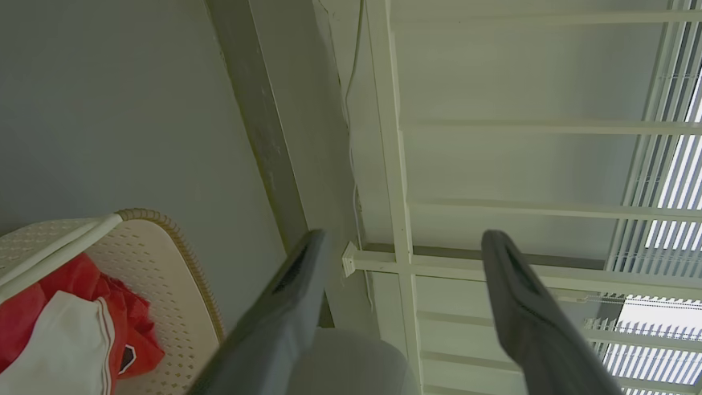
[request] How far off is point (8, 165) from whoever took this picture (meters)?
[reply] Depth: 0.396 meters.
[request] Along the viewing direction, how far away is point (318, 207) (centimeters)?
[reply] It's roughly 88.8 centimeters from the lens.
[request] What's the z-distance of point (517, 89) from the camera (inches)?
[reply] It's 36.8 inches away.
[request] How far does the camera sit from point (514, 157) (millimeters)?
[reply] I'd say 1020 millimeters.
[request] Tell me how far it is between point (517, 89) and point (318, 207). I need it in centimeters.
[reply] Just about 55.7 centimeters.
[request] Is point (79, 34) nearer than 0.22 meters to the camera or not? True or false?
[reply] False.
